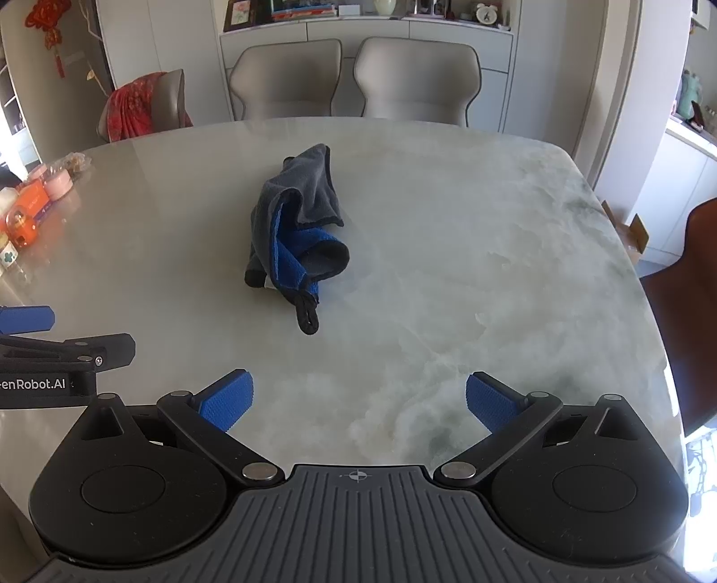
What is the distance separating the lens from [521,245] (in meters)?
0.40

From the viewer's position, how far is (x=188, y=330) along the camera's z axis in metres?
0.33

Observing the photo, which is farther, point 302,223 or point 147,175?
point 147,175

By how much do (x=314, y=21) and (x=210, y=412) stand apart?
1468 mm

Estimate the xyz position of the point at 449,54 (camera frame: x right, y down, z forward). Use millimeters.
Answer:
(309, -859, 920)

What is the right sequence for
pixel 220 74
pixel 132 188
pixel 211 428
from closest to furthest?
pixel 211 428
pixel 132 188
pixel 220 74

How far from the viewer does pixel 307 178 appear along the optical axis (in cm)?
41.1

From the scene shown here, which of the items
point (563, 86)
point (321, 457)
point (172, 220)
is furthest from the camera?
point (563, 86)

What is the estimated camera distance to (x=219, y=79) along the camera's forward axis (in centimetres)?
122.7

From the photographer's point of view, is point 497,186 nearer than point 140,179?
Yes

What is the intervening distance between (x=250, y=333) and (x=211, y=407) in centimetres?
24.1

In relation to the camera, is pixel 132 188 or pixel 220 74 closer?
pixel 132 188

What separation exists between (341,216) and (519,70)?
118.1cm

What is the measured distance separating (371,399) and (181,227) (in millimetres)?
381

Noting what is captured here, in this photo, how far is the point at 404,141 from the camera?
0.60 m

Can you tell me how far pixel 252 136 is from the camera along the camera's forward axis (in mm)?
646

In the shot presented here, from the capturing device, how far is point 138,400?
0.896 ft

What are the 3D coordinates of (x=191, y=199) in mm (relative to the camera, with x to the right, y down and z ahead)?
(-285, -168, 497)

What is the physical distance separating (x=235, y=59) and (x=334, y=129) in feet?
3.34

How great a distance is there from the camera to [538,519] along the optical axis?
41 mm

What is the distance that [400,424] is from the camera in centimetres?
26.6

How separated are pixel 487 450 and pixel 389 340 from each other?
255 millimetres

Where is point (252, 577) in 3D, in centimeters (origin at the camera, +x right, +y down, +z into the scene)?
(-1.5, 3.8, 3.2)
